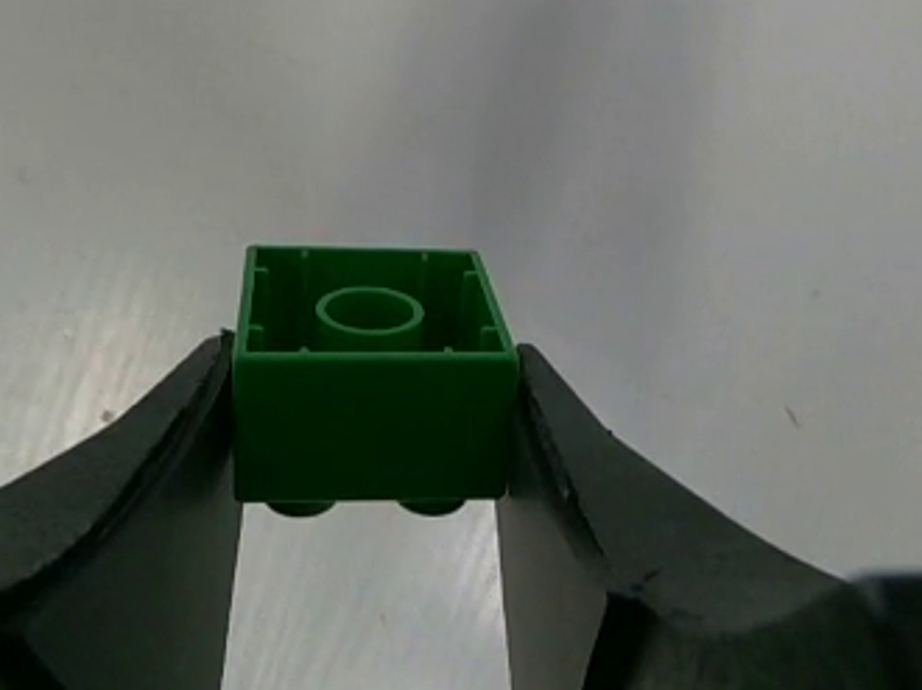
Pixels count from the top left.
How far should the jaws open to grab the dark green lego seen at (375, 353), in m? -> 0.032 m
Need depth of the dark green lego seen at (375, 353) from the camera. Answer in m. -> 0.127 m
